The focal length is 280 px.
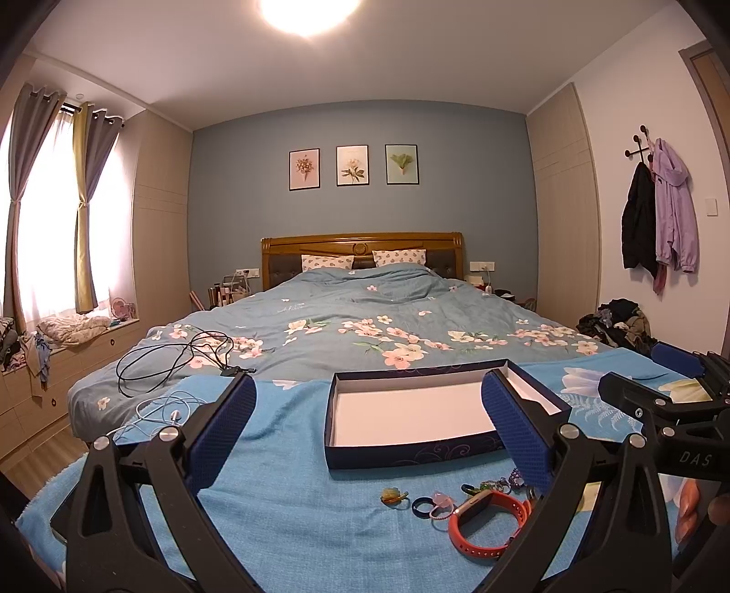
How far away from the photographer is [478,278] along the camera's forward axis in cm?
248.6

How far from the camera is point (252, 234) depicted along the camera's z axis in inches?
98.00

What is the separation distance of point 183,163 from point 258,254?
1387 mm

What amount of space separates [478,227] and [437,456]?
2.50 metres

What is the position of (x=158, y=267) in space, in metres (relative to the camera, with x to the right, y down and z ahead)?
(-1.947, -0.242, 2.071)

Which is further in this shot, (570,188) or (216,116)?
(216,116)

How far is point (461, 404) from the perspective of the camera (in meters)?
0.37

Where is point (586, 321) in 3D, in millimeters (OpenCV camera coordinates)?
(1448, 184, 1445)

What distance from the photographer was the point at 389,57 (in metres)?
1.55

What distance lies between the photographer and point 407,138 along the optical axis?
2.31m

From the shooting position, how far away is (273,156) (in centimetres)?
236.7

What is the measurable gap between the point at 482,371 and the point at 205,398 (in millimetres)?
456

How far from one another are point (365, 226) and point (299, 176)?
30.93 inches

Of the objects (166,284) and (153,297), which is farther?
(166,284)

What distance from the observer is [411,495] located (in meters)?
0.21

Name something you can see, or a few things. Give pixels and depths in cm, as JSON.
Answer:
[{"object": "bed", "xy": [365, 315], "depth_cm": 108.5}, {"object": "box", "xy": [361, 449], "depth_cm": 24.6}]

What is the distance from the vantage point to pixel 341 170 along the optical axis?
7.806 feet
